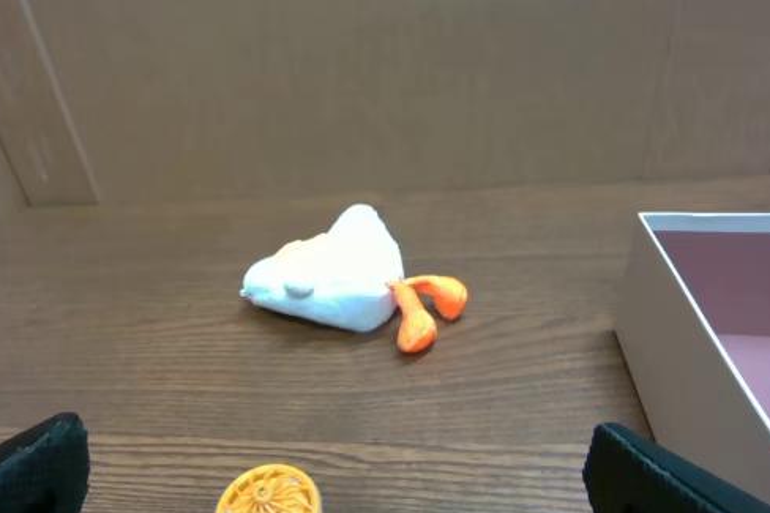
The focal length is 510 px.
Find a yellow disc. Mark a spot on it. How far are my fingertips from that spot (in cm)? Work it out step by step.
Where the fingertips would meet: pixel (336, 440), depth ≈ 9.5 cm
Yellow disc: pixel (270, 501), depth ≈ 24.6 cm
Forward = object depth − fingertip depth = 24.6 − 9.5 = 15.1 cm
Right of the fingertips ≈ -3.3 cm
Down from the fingertips ≈ 8.3 cm
Total distance = √(forward² + right² + down²) = √(15.1² + (-3.3)² + 8.3²) = 17.5 cm
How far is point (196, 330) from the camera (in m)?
0.410
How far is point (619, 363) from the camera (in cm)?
33.3
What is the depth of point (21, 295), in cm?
48.7
